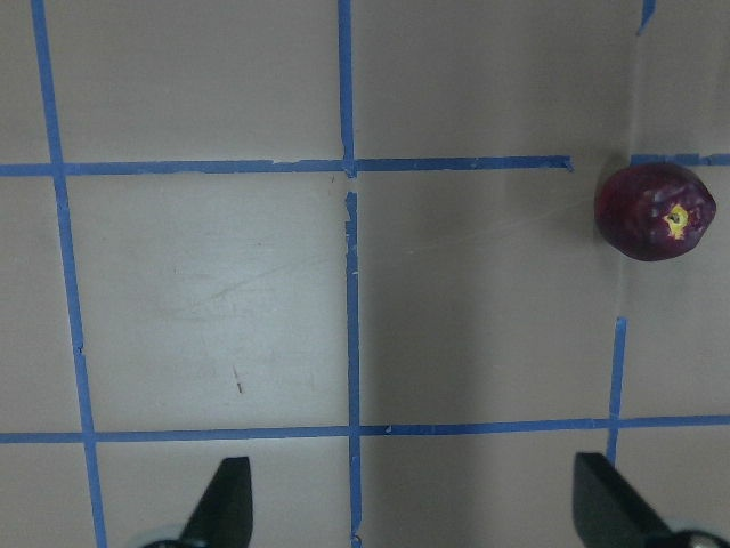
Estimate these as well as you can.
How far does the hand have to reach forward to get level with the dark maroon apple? Approx. 23.3 cm
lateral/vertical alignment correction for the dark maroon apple Right: 19.7 cm, up: 8.3 cm
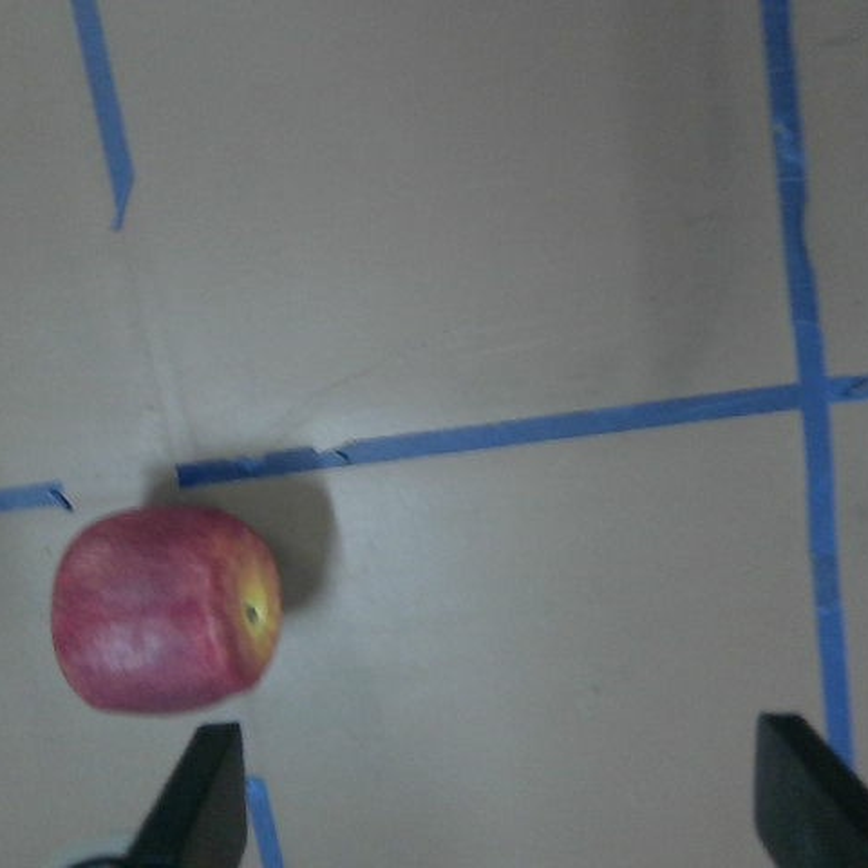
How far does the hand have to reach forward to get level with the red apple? Approx. 12.2 cm
